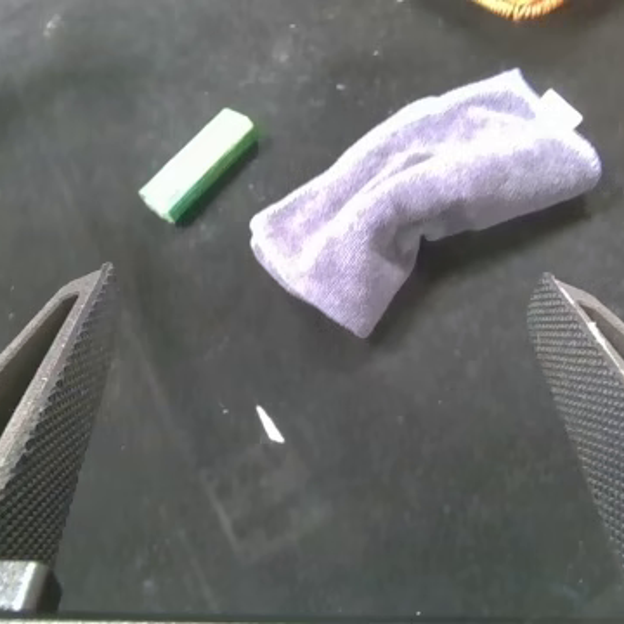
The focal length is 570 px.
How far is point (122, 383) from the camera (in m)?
0.312
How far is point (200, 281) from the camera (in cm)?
33.0
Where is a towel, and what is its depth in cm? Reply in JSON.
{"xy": [472, 158], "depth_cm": 27.3}
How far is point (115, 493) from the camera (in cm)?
28.5
